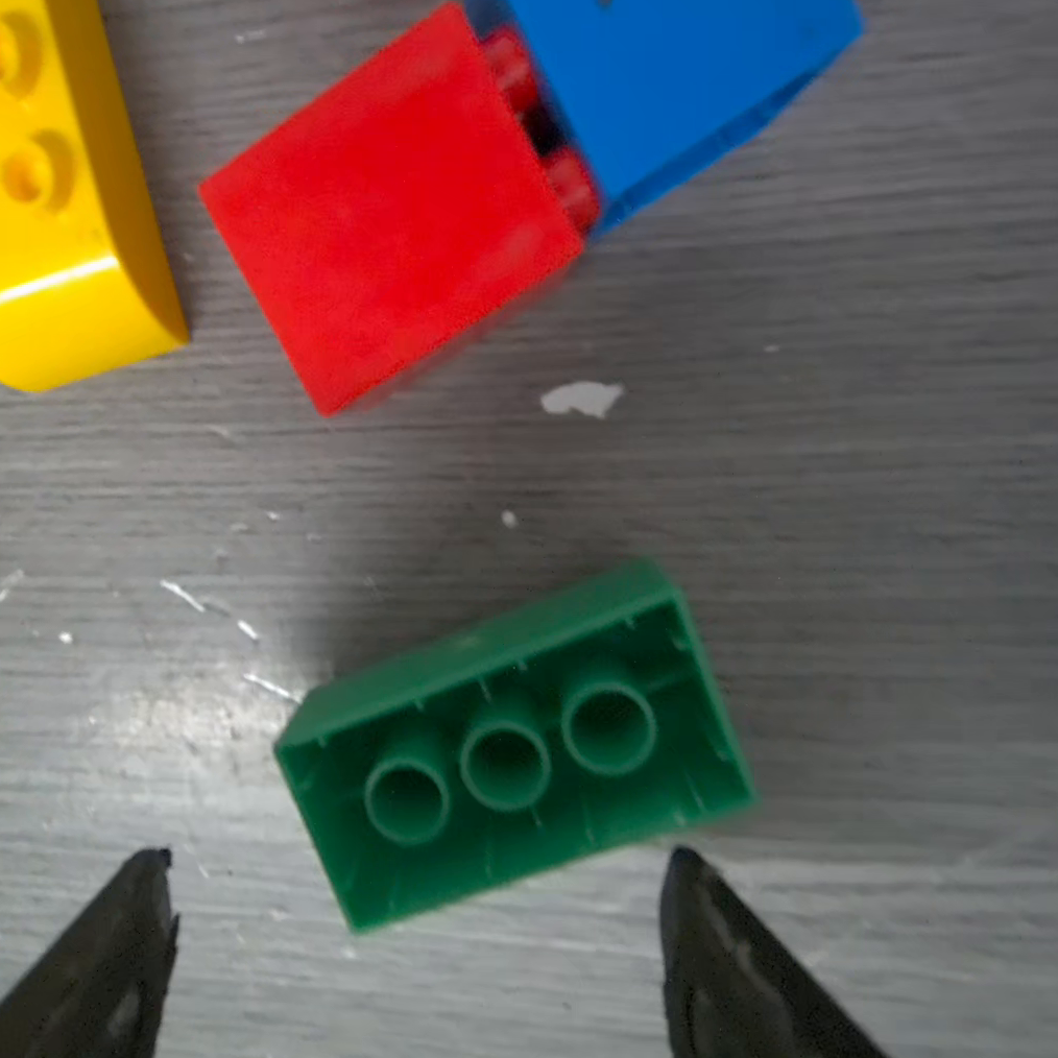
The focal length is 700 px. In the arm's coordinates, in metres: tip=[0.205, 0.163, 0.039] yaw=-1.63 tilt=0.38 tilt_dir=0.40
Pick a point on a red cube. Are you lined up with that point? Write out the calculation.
Red cube: at (392, 208)
Going straight down, the gripper lands at: (443, 831)
Offset right in the image ≈ -0.006 m
Offset up in the image ≈ 0.083 m
Image right, in the arm's axes = (cos(yaw), sin(yaw)) = (cos(-1.63), sin(-1.63)) = (-0.059, -0.998)
Image up, in the arm's axes = (-sin(yaw), cos(yaw)) = (0.998, -0.059)
Move = offset right · image right + offset up · image up = -0.006 · (-0.059, -0.998) + 0.083 · (0.998, -0.059) = (0.083, 0.001) m
Target = tip + move = (0.205, 0.163) + (0.083, 0.001) = (0.288, 0.164) m
Distance to move = √(0.083² + 0.001²) = 0.083 m
Lined up (within 0.02 m)? 0.083 ≥ 0.02, so no
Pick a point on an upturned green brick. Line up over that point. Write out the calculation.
Upturned green brick: at (510, 745)
Going straight down, the gripper lands at: (443, 831)
Offset right in the image ≈ 0.009 m
Offset up in the image ≈ 0.012 m
Image right, in the arm's axes = (cos(yaw), sin(yaw)) = (cos(-1.63), sin(-1.63)) = (-0.059, -0.998)
Image up, in the arm's axes = (-sin(yaw), cos(yaw)) = (0.998, -0.059)
Move = offset right · image right + offset up · image up = 0.009 · (-0.059, -0.998) + 0.012 · (0.998, -0.059) = (0.011, -0.010) m
Target = tip + move = (0.205, 0.163) + (0.011, -0.010) = (0.216, 0.153) m
Distance to move = √(0.011² + (-0.010)²) = 0.015 m
Lined up before moving (within 0.02 m)? 0.015 < 0.02, so yes
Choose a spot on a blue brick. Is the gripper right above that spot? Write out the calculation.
Blue brick: at (654, 14)
Going straight down, the gripper lands at: (443, 831)
Offset right in the image ≈ 0.024 m
Offset up in the image ≈ 0.102 m
Image right, in the arm's axes = (cos(yaw), sin(yaw)) = (cos(-1.63), sin(-1.63)) = (-0.059, -0.998)
Image up, in the arm's axes = (-sin(yaw), cos(yaw)) = (0.998, -0.059)
Move = offset right · image right + offset up · image up = 0.024 · (-0.059, -0.998) + 0.102 · (0.998, -0.059) = (0.100, -0.030) m
Target = tip + move = (0.205, 0.163) + (0.100, -0.030) = (0.305, 0.133) m
Distance to move = √(0.100² + (-0.030)²) = 0.104 m
Lined up (within 0.02 m)? 0.104 ≥ 0.02, so no
